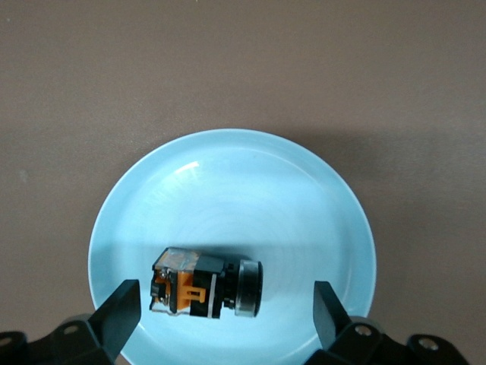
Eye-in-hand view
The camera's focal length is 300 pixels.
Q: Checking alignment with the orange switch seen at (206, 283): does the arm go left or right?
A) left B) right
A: A
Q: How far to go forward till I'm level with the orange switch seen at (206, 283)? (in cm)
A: 0.8 cm
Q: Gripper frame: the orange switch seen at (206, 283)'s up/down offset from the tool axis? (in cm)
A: 0.4 cm up
